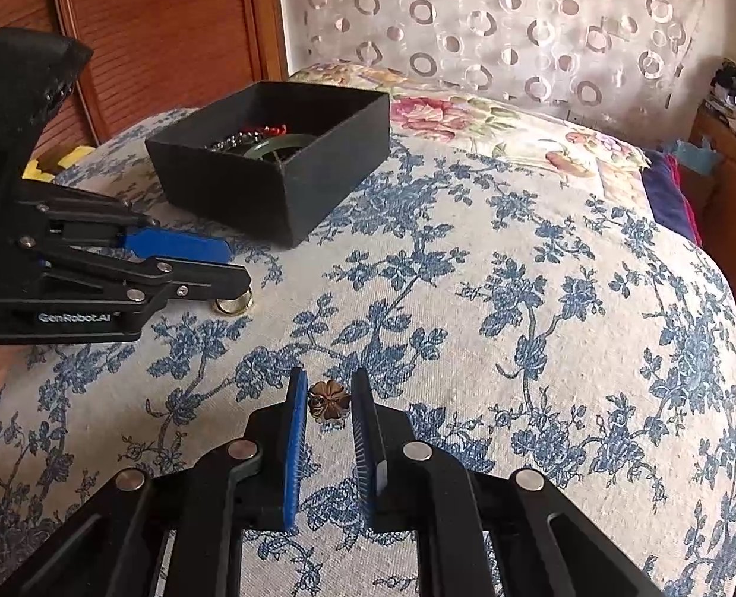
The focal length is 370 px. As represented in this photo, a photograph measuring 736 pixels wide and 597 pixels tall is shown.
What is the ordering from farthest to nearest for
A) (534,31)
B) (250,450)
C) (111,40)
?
1. (534,31)
2. (111,40)
3. (250,450)

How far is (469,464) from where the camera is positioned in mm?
131

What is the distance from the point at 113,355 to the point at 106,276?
0.237 feet

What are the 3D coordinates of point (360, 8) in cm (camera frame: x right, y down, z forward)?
(1.0, -165.5, 161.3)

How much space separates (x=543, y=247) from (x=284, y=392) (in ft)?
0.576

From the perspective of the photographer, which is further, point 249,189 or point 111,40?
point 111,40

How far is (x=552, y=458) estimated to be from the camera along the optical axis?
0.427 ft

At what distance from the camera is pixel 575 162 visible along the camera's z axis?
88.8cm

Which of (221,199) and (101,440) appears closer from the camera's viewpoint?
(101,440)

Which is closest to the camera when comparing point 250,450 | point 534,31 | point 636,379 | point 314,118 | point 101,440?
point 250,450

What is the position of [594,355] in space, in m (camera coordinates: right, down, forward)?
(0.118, 0.030, 0.162)

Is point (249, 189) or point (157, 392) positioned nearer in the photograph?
point (157, 392)

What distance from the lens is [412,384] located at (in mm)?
155

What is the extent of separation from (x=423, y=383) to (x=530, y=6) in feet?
6.692

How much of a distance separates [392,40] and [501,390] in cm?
217.3

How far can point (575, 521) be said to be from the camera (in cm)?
5.5

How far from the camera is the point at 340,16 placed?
1687 mm

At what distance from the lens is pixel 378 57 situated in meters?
1.823

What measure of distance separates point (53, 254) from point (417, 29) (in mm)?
2144

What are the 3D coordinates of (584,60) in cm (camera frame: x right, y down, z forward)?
(116.6, -120.2, 135.0)

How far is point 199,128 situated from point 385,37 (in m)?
2.016

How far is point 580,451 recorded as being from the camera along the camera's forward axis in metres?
0.131

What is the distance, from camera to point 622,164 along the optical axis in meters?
0.913
